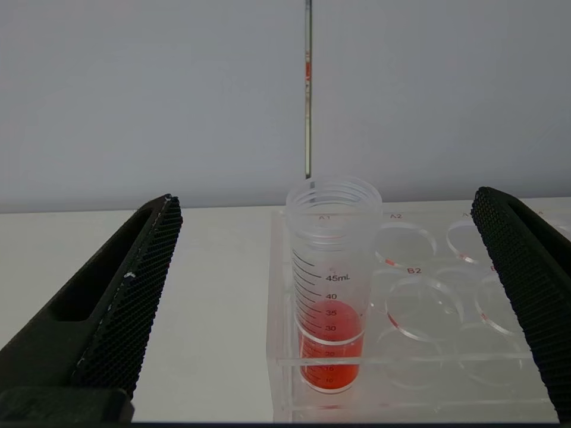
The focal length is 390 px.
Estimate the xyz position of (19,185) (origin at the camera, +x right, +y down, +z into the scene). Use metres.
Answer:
(-0.213, -0.023, 0.314)

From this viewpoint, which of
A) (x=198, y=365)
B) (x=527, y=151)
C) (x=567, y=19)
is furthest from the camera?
(x=527, y=151)

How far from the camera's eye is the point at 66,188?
317 mm

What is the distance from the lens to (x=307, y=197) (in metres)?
0.306

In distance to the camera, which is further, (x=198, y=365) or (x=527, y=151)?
(x=527, y=151)

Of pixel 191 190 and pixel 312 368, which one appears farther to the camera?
pixel 191 190

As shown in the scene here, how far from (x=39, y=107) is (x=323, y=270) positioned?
255mm

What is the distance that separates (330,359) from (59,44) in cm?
24.9

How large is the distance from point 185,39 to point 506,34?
206 millimetres

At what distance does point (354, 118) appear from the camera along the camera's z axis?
0.925 feet

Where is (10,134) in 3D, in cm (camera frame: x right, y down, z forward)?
(-20.0, -5.8, 28.6)

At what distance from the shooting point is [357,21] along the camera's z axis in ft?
0.791

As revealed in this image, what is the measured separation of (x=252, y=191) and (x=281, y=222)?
0.147 feet

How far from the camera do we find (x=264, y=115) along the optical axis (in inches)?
11.00

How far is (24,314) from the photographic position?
0.796 ft

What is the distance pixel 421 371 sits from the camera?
0.654 ft

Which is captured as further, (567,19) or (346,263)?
(567,19)

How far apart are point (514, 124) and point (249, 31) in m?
0.206

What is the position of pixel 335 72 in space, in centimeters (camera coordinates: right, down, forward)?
(3.4, -9.5, 26.1)

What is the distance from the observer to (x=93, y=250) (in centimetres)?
28.5

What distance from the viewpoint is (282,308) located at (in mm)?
231

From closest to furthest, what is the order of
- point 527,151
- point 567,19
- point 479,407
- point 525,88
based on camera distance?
point 479,407
point 567,19
point 525,88
point 527,151

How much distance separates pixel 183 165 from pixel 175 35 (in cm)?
9.6
